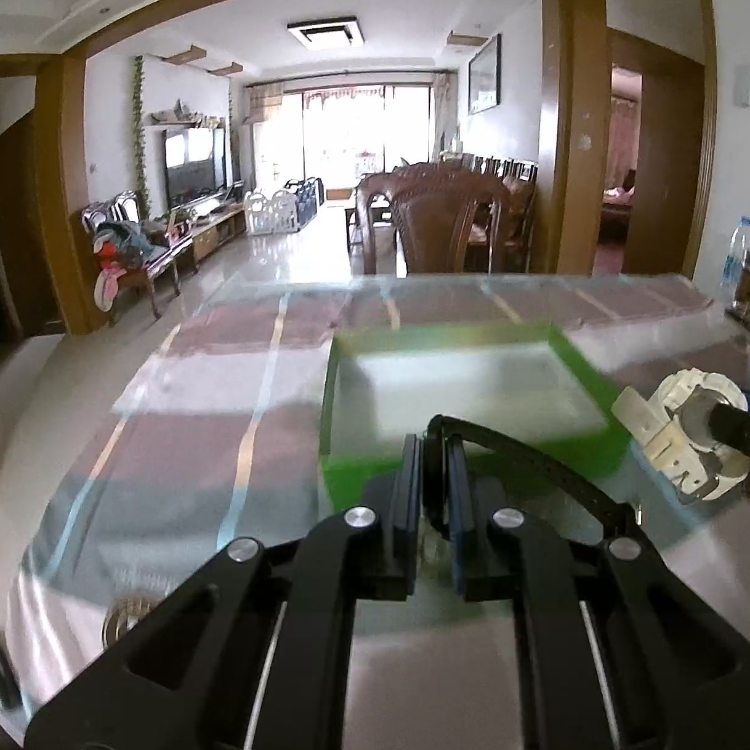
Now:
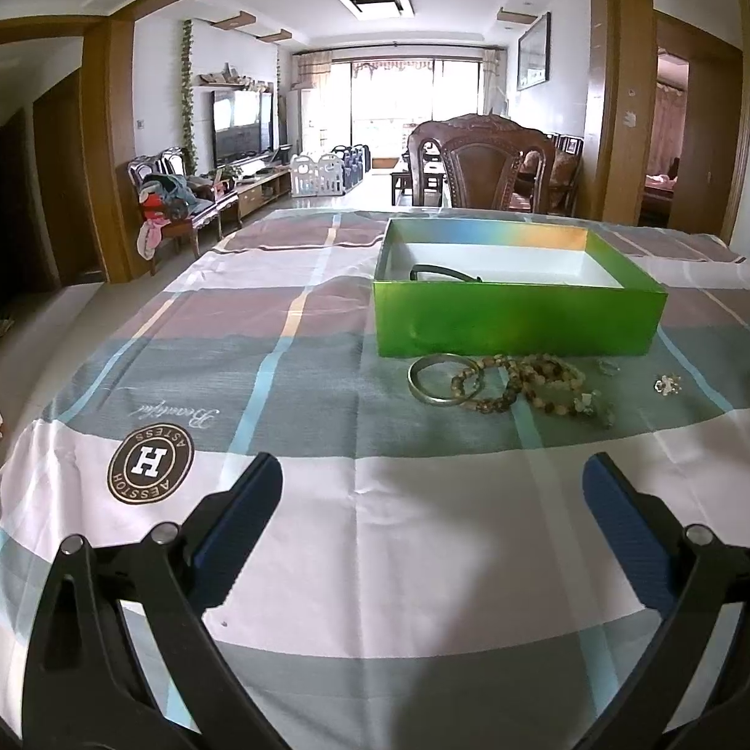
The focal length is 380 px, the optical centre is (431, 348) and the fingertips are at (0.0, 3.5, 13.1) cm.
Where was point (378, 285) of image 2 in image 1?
[323, 455]
